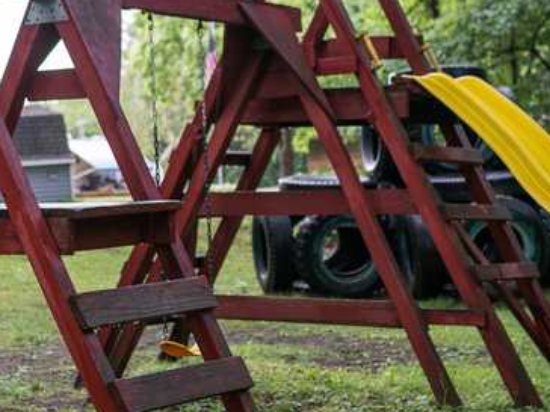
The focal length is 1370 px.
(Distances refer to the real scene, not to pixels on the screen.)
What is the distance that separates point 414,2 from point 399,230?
900cm

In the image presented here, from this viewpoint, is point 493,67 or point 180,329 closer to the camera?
point 180,329

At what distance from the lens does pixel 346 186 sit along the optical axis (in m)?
8.14

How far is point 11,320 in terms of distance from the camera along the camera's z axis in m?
12.8

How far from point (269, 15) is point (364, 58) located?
741 millimetres

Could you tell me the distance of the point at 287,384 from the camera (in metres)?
8.73

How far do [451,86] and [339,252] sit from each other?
6.21m

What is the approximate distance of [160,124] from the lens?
58.1 meters

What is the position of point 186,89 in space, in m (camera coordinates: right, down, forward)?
(-2.51, -3.30, 38.88)

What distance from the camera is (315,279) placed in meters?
13.3

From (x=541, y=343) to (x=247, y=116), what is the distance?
90.5 inches

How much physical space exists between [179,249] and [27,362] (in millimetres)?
4221

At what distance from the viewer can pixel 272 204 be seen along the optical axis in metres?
8.63

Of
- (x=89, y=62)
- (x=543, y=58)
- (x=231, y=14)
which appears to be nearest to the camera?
(x=89, y=62)

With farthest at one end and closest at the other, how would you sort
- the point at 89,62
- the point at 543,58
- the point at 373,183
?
the point at 543,58 > the point at 373,183 > the point at 89,62

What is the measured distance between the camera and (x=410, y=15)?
20.9 metres

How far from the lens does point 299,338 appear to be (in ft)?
37.1

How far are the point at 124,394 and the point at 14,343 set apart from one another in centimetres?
600

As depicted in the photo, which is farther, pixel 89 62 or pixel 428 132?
pixel 428 132

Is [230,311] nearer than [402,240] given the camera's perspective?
Yes

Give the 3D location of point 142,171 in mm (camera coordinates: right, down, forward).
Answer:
(-601, -158, 6220)

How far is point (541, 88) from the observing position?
18766 mm

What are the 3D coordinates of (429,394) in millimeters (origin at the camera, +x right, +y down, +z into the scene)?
(940, 1147, 8331)
